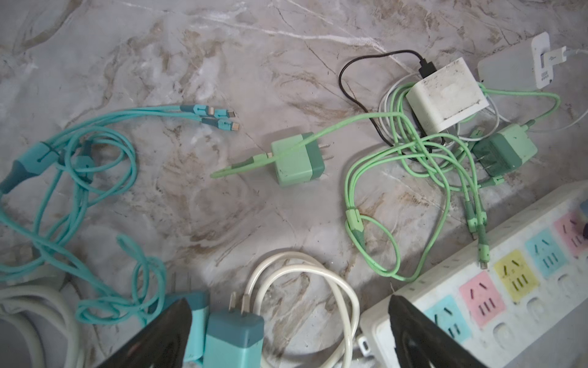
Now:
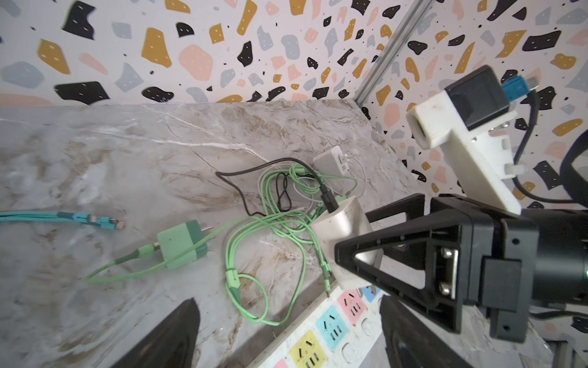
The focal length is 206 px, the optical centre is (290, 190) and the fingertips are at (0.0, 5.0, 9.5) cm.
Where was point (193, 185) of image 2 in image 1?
[307, 91]
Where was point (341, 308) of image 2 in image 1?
[499, 277]
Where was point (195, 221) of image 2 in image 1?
[313, 135]
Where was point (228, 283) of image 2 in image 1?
[350, 223]
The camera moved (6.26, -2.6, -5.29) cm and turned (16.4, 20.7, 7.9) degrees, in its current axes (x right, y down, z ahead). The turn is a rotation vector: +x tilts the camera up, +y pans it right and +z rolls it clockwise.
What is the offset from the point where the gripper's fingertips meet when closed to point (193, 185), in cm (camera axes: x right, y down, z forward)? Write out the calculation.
Same point in image 1: (307, 91)
Lens distortion: small
Corrected for the turn = (307, 91) rotated by (-16.4, -20.7, -7.9) degrees = (223, 158)
Parallax in x = 223 − 193 = 30 px
Pixels from centre = 223 − 290 = -67 px
Depth = (focal length × move right − pixels from centre × move ahead) ÷ parallax = (206 × 6.26 − (-67) × (-5.29)) ÷ 30 = (1289.56 − 354.43) ÷ 30 = 935.13 ÷ 30 = 31.2 cm
Right of the camera = (x − centre x) × depth ÷ focal length = (193 − 290) × 31.2 ÷ 206 = -14.7 cm
Down from the camera = (y − centre y) × depth ÷ focal length = (185 − 190) × 31.2 ÷ 206 = -0.8 cm
From the fingertips = (right, down, depth) − fingertips = (-14.7, -0.8, 31.2) − (0.0, 5.0, 9.5) = (-14.7, -5.8, 21.7) cm
Between the fingers? no
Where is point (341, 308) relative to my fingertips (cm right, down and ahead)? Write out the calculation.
Same point in image 1: (499, 277)
Lens distortion: small
Corrected for the turn = (499, 277) rotated by (-16.4, -20.7, -7.9) degrees = (412, 300)
Parallax in x = 412 − 341 = 71 px
Pixels from centre = 412 − 290 = 122 px
Depth = (focal length × move right − pixels from centre × move ahead) ÷ parallax = (206 × 6.26 − 122 × (-5.29)) ÷ 71 = (1289.56 − (-645.38)) ÷ 71 = 1934.94 ÷ 71 = 27.3 cm
Right of the camera ≈ 6.8 cm
Down from the camera ≈ 14.5 cm
From the fingertips = (right, down, depth) − fingertips = (6.8, 14.5, 27.3) − (0.0, 5.0, 9.5) = (6.8, 9.5, 17.8) cm
Between the fingers? no
